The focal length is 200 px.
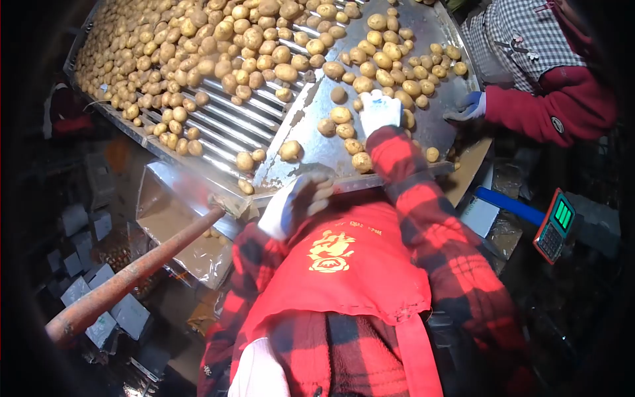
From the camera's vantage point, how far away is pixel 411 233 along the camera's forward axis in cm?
30.6

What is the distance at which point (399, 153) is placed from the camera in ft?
1.079

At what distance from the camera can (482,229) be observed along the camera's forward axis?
2.559 feet

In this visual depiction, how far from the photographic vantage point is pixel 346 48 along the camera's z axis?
0.420 metres

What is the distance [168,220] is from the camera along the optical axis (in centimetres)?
75.7

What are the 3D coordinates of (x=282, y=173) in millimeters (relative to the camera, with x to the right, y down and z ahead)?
(-107, -52, 507)

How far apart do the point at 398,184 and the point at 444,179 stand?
52.5 cm

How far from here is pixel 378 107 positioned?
382mm

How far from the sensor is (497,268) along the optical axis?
0.790 meters

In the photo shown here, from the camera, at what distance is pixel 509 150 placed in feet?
2.809

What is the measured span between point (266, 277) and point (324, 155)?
312mm

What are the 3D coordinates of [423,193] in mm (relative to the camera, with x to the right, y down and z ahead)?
(157, -1, 294)

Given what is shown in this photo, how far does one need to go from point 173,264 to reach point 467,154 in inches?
54.03

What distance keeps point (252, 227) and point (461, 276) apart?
0.341 m

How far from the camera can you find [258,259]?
33.1 centimetres

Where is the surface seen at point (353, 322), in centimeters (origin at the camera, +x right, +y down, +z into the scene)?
(2.6, 11.6, 15.7)
